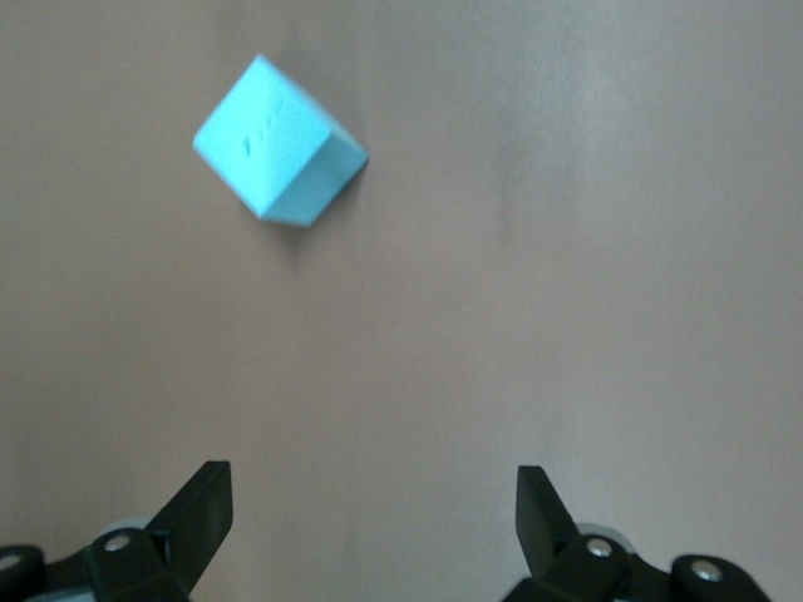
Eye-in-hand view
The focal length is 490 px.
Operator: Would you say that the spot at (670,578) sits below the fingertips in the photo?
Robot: yes
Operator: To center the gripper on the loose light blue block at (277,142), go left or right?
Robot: left
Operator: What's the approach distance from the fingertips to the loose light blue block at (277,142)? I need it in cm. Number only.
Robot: 10.0
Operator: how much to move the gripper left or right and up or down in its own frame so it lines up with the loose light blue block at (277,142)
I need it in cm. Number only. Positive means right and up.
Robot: [-5.6, 13.9]
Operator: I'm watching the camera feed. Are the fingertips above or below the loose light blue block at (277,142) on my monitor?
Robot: below
